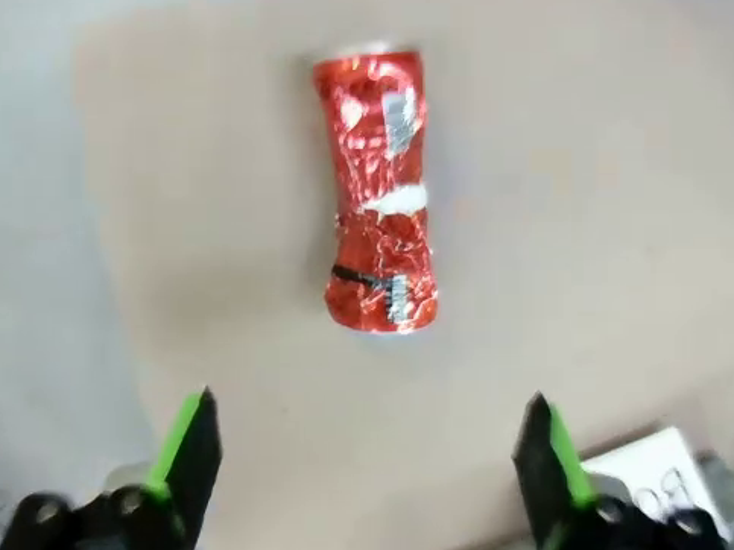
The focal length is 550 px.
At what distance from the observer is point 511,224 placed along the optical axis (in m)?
0.309

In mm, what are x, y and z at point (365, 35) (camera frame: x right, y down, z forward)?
(1, -118, 255)

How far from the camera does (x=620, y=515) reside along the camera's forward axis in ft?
0.304

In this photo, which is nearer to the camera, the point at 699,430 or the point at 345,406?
the point at 345,406

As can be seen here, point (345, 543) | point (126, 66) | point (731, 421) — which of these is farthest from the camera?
point (731, 421)

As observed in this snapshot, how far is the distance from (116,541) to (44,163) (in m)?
0.944

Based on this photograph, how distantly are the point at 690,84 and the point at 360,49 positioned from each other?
0.263 meters

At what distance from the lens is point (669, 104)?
341 mm

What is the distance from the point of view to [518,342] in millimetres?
330

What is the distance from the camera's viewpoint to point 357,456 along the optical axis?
30.5 cm

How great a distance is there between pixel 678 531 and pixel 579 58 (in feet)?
0.953

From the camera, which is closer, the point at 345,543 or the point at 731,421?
the point at 345,543

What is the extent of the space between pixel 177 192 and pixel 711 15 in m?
0.412

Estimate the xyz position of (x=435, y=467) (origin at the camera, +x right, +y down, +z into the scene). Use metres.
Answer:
(0.044, 0.118, 0.326)

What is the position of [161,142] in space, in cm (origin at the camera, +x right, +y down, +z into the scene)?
(-9.4, -6.2, 23.7)

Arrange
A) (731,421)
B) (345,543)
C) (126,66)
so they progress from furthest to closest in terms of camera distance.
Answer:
(731,421), (345,543), (126,66)

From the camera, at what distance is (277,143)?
253 mm

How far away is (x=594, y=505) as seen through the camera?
9.5cm

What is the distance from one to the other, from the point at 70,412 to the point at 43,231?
0.352 m

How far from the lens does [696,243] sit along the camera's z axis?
1.250 ft

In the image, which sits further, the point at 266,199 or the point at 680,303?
the point at 680,303

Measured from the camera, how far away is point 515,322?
1.071ft

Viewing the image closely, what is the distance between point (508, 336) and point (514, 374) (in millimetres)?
27
